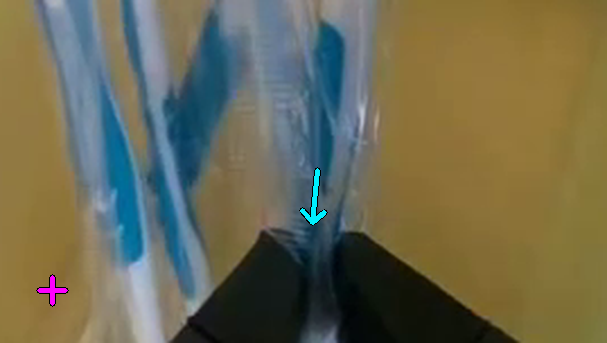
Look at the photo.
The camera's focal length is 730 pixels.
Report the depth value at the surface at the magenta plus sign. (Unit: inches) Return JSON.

{"value_in": 7.1}

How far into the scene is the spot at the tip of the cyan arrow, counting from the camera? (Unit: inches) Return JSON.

{"value_in": 4.2}

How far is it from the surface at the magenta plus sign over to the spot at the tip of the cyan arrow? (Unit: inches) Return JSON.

{"value_in": 3.9}

